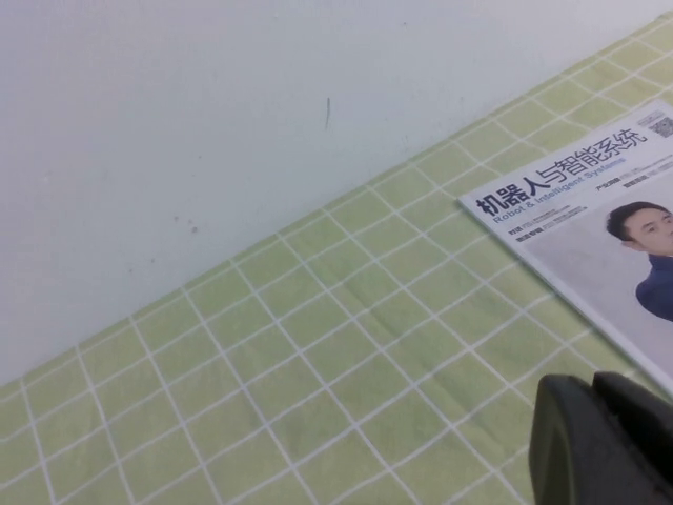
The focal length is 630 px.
Looking through the camera, pixel (58, 442) is about 46.6 cm away.
Pixel (344, 119) sits 55.8 cm from the camera.
Measured in 3D, the distance from pixel (564, 112) to pixel (27, 192) is 48.3 cm.
From the lens, pixel (564, 112) is about 62.3 cm away.
The camera is separated from pixel (591, 266) by 47.0 cm.
